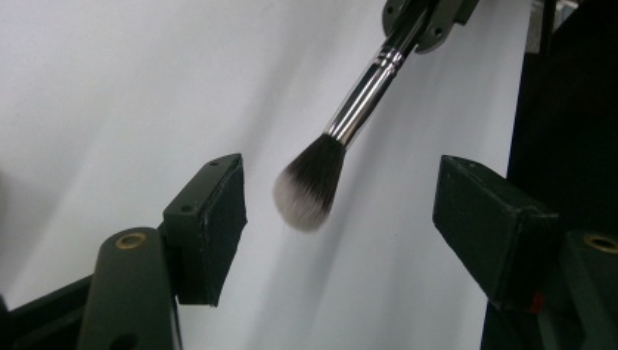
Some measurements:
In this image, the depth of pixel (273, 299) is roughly 190 mm.
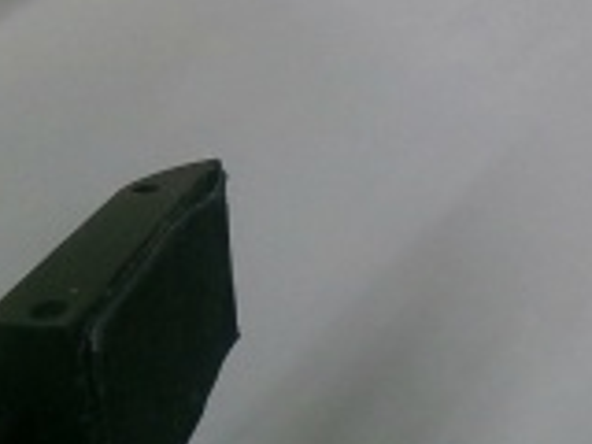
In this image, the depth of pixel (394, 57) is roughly 190 mm.
